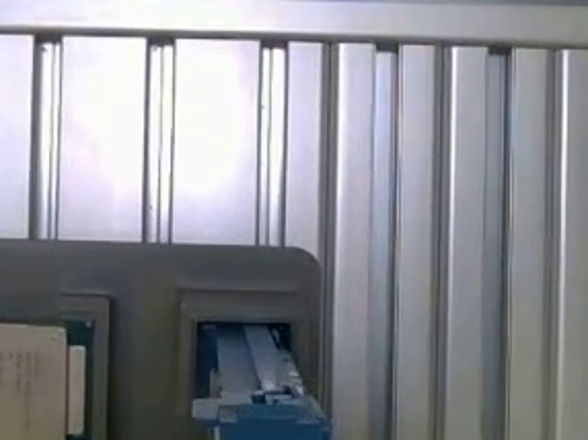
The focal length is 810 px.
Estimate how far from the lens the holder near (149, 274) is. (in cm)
27.0 cm
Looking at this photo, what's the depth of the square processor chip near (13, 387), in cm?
25.1 cm
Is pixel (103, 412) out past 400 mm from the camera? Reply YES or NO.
NO
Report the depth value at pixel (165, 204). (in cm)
28.1 cm
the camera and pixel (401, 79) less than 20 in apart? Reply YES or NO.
YES
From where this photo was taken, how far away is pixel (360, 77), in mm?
289 mm
